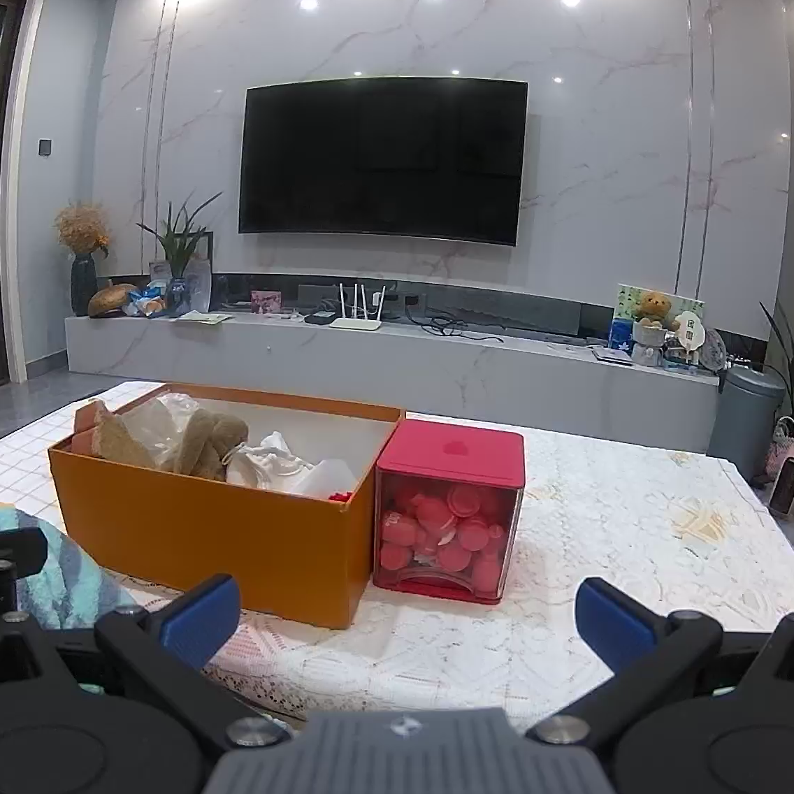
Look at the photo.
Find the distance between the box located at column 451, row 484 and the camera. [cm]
39.1 cm
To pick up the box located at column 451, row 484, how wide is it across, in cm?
10.9 cm
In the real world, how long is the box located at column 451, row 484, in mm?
152 mm
